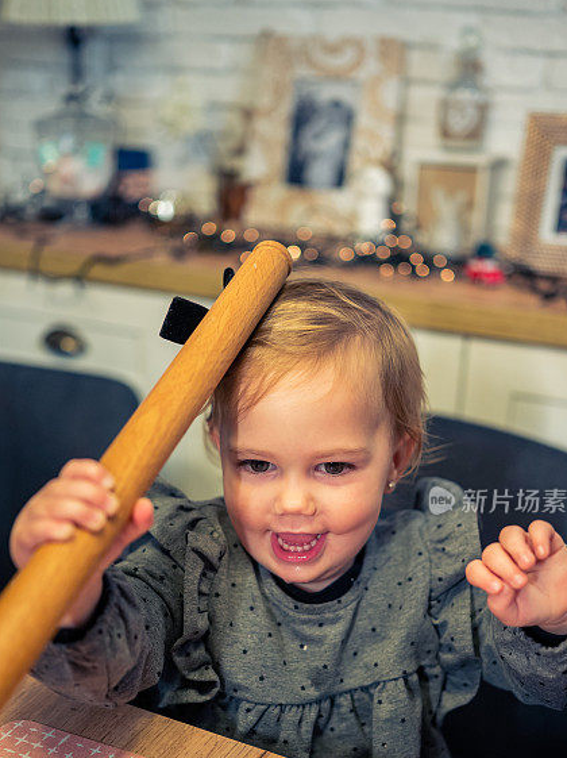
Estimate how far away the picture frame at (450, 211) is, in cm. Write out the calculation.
Edges: (457, 155), (457, 256)
Real size ≈ 19.7 cm
Apparent size = 256 - 155 = 101 px
Focal length ≈ 970 px
Distance = focal length * real size / apparent size = 970 * 19.7 / 101 = 189.2 cm
